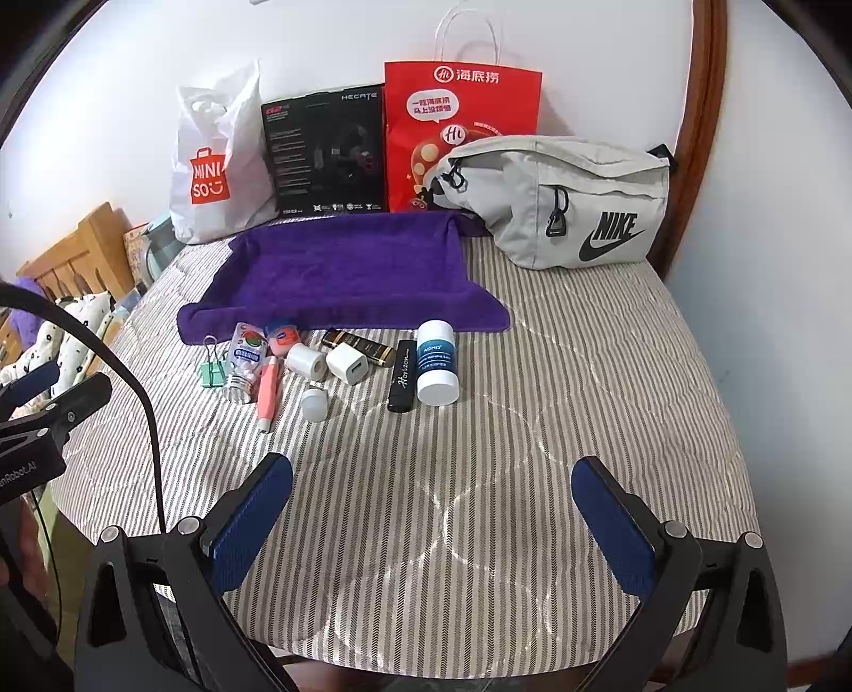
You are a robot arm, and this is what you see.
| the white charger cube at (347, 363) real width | 0.041 m. |
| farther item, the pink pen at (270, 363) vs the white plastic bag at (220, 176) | The white plastic bag. |
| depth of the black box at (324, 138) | 0.420 m. |
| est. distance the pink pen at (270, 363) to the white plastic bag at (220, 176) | 0.371 m. |
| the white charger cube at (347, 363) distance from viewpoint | 0.291 m. |
